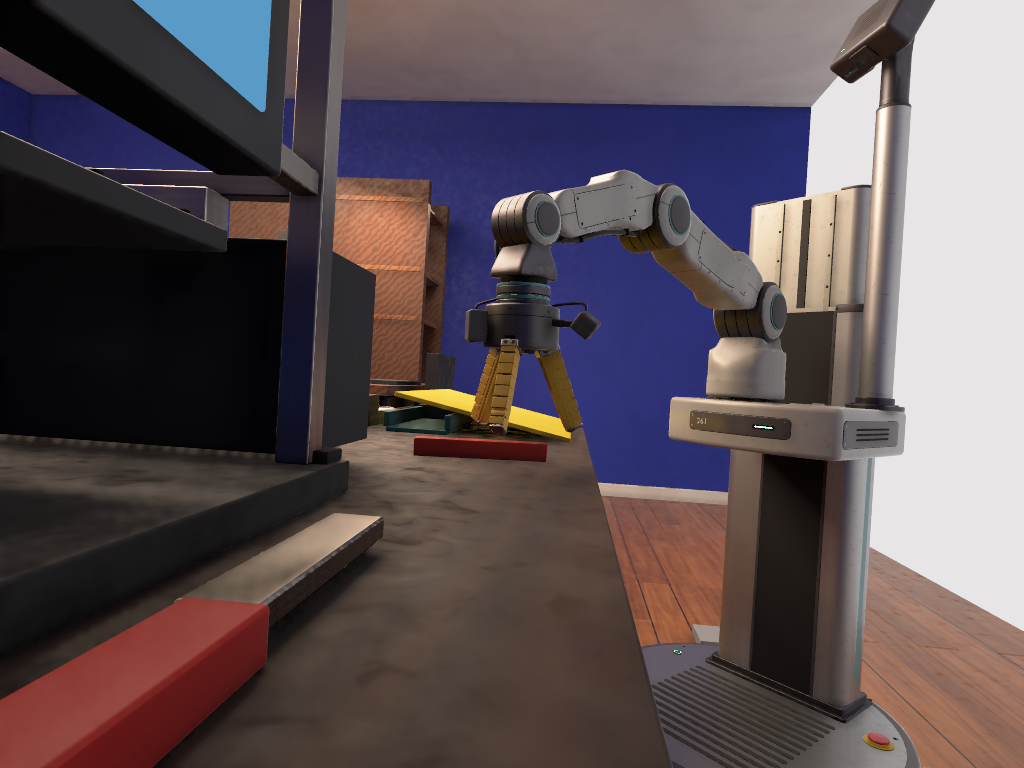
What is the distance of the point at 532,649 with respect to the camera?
22.5cm

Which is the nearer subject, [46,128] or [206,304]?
[206,304]

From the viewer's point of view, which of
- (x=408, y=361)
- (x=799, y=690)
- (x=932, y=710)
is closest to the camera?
(x=799, y=690)

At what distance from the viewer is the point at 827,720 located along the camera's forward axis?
1.138 metres

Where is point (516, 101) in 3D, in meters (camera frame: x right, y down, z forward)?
(0.035, -2.200, 4.837)

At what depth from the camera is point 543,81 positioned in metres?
4.488

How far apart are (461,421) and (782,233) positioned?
763mm

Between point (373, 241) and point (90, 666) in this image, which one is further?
point (373, 241)

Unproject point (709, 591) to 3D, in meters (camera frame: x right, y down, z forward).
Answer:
(0.827, 0.869, 2.600)

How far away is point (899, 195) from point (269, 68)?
3.635 feet

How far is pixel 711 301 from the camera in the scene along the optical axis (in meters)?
1.050

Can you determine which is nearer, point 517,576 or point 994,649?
point 517,576

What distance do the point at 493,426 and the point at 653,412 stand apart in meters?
4.244

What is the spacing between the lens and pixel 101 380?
519 millimetres

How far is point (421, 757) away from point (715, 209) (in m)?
5.014

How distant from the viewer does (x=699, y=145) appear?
4.716m

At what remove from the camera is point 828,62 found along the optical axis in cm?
400.8

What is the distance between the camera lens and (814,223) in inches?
48.15

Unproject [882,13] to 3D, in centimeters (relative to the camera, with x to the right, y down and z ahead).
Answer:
(61.2, -61.2, 102.5)

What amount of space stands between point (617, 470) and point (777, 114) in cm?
293.9

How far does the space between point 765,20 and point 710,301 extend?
11.193 ft

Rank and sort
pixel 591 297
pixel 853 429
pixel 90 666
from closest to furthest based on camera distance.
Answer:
1. pixel 90 666
2. pixel 853 429
3. pixel 591 297

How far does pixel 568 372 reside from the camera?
189.51 inches
